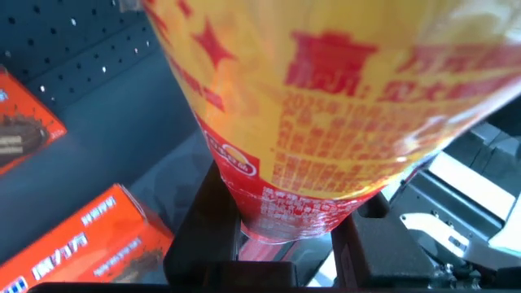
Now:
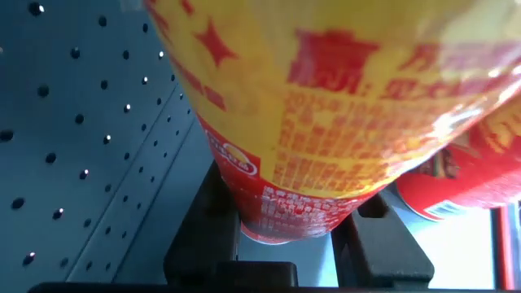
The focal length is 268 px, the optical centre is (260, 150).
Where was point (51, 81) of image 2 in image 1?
out of view
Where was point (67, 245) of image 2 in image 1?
[109, 22]
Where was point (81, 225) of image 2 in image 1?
[119, 19]
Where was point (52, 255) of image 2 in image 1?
[102, 20]
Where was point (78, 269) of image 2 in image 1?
[108, 42]
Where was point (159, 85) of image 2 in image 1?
out of view
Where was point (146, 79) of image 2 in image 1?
out of view
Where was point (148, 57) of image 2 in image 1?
out of view
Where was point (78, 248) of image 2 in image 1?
[113, 30]
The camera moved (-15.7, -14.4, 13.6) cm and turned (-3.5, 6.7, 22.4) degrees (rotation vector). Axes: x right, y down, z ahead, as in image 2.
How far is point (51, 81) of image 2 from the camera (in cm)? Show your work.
In image 1: out of view, so can't triangulate
Estimated depth ≈ 12.2 cm
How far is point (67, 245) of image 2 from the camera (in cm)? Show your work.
In image 1: (109, 22)
Lens distortion: small
With the camera's turn undone = (109, 22) rotated by (3.5, -6.7, -22.4) degrees = (14, 72)
Shift in y = 72 - 245 = -173 px
Pixels from centre = 72 - 150 = -78 px
Depth = (focal length × move down - pixels from centre × move ahead) / shift = (268 × (-14.4) - (-78) × 13.6) / (-173) = (-3859.2 - (-1060.8)) / (-173) = -2798.4 / (-173) = 16.2 cm
